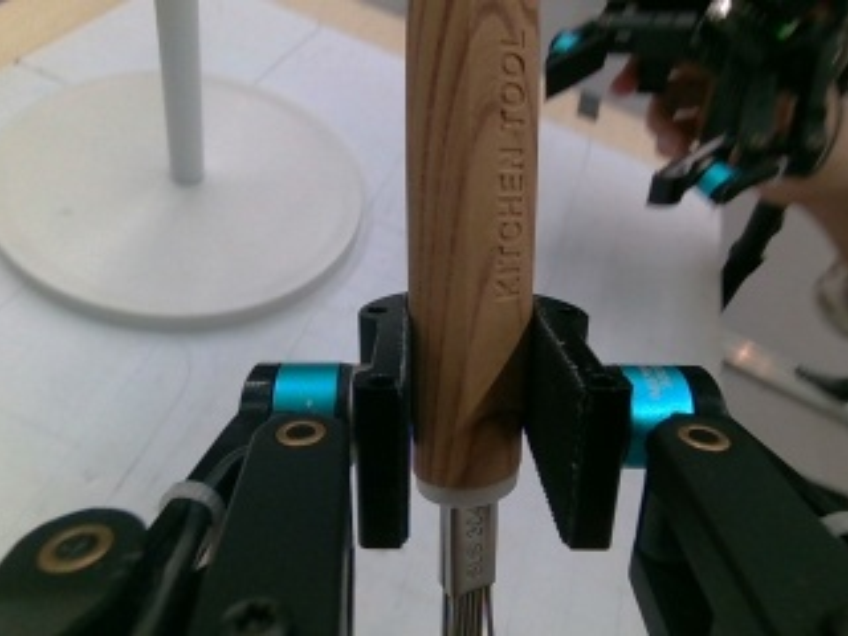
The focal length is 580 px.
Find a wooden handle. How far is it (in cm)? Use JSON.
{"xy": [473, 35], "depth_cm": 7.6}
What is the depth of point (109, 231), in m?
0.301
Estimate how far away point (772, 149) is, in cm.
26.5
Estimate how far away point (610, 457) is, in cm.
7.2
